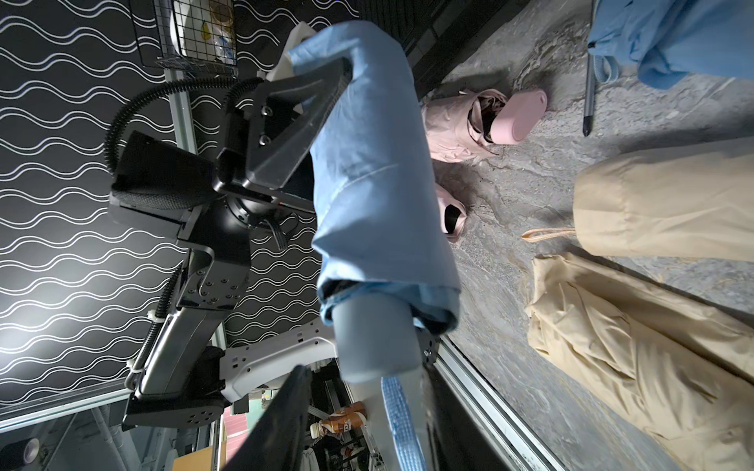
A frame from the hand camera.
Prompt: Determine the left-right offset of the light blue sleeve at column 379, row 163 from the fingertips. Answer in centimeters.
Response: right by 0.5 cm

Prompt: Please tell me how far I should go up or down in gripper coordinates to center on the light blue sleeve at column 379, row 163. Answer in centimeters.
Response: up by 6.2 cm

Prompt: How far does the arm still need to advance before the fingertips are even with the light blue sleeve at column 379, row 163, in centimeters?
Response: 4.7 cm

